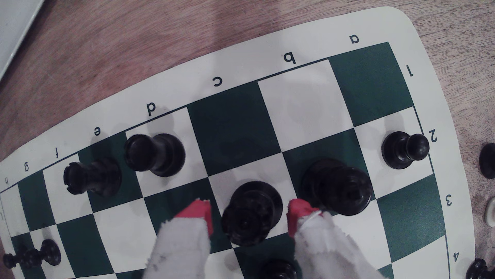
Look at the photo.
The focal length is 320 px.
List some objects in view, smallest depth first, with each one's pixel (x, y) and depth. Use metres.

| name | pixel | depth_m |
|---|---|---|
| black chess pawn | [255, 208] | 0.103 |
| black chess pawn | [328, 184] | 0.104 |
| black chess pawn | [164, 154] | 0.133 |
| black chess pawn | [399, 149] | 0.135 |
| black chess pawn | [102, 177] | 0.139 |
| black chess rook | [49, 252] | 0.147 |
| green and white chessboard | [362, 90] | 0.150 |

